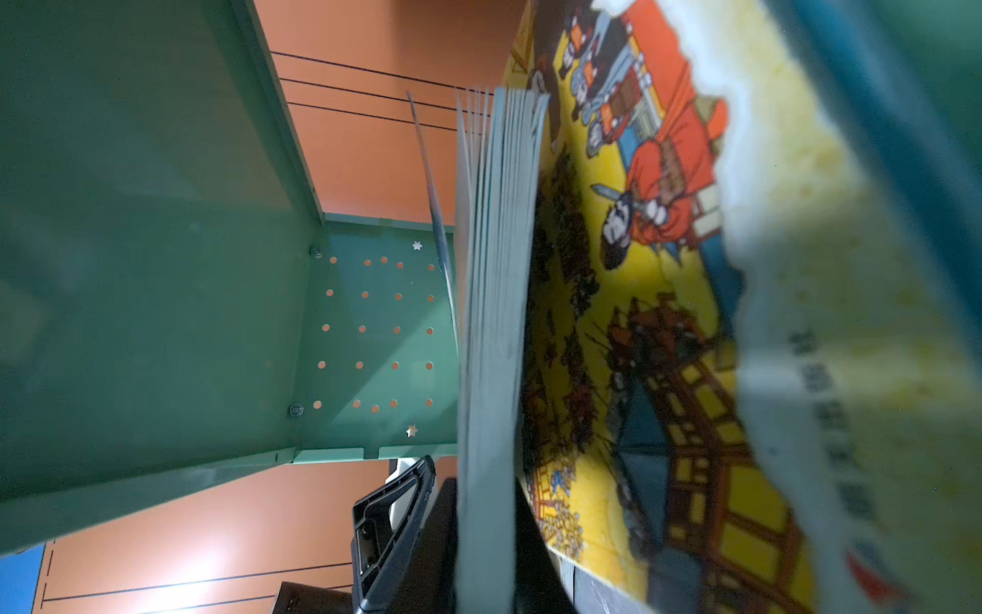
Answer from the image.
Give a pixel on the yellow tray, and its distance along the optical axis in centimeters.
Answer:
I can't tell, because I don't see any yellow tray.
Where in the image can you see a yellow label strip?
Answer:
No yellow label strip in view, so I can't say.
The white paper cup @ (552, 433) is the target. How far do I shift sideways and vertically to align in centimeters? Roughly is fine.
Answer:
There isn't a white paper cup in this view.
